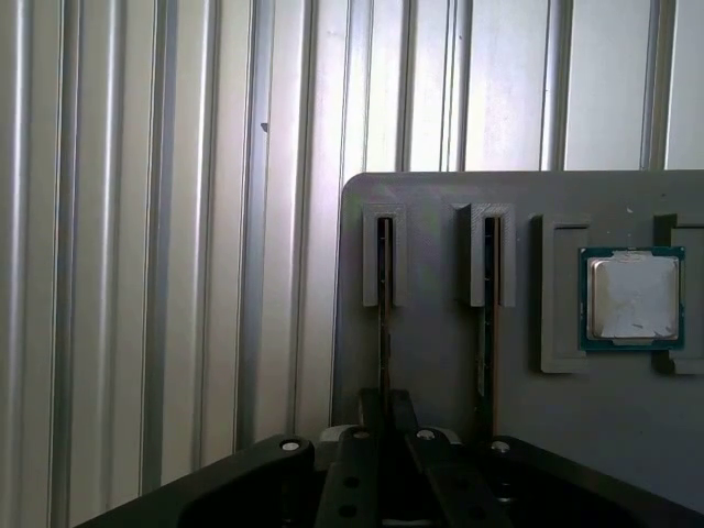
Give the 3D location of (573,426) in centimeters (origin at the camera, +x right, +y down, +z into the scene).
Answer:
(8.5, 6.1, 16.6)

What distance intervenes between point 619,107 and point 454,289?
98mm

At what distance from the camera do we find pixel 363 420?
0.435 feet

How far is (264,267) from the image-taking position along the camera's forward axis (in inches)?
7.02

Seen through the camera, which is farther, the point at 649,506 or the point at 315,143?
the point at 315,143

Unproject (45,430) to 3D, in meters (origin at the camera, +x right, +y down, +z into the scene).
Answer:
(-0.132, 0.069, 0.184)

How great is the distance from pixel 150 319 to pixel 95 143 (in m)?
0.077

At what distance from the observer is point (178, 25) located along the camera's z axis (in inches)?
6.99

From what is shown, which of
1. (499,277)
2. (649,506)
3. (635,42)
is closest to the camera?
(649,506)

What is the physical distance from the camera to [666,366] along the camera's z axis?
159 mm

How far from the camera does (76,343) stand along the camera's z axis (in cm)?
18.3

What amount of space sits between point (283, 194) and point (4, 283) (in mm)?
126

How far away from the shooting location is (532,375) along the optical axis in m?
0.166

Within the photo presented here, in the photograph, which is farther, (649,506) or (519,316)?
(519,316)

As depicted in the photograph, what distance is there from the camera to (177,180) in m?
0.179

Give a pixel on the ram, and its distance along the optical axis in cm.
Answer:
(384,331), 16.4 cm

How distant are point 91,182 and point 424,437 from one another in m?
0.165

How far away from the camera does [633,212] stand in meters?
0.163

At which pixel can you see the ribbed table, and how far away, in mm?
(166,220), 180 mm
